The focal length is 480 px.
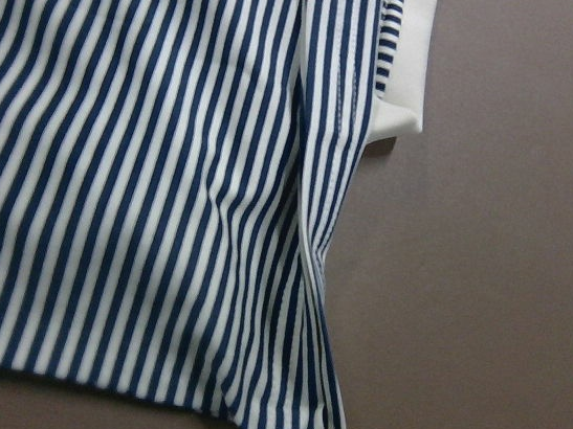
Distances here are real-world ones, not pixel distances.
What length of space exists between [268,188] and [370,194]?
0.159ft

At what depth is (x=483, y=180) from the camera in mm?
232

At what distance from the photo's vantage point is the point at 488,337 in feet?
0.721

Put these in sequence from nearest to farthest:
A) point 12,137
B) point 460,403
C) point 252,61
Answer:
1. point 12,137
2. point 252,61
3. point 460,403

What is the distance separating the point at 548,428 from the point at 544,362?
29 millimetres

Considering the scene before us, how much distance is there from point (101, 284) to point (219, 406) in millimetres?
58

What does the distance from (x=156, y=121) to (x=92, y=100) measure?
0.022 m

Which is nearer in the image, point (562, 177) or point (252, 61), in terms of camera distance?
point (252, 61)

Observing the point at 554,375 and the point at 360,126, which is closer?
the point at 360,126

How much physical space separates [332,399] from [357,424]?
0.023 metres

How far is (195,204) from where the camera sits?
0.171m

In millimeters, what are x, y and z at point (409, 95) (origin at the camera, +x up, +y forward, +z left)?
(53, 214, -54)

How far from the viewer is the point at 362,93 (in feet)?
0.655

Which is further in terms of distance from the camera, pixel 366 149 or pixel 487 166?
pixel 487 166

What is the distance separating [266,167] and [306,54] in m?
0.051

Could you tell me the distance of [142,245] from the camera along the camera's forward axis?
0.163m

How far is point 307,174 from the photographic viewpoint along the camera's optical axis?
0.183m

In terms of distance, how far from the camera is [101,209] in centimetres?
16.0

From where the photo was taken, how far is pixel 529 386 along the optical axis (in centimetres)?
22.4

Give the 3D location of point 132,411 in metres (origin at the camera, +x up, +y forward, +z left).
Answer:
(-0.065, 0.160, 0.050)

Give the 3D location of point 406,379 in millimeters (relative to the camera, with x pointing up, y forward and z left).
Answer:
(-68, 201, -49)

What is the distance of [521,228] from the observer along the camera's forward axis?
0.237 metres

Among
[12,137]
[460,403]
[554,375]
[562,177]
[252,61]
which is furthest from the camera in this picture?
[562,177]
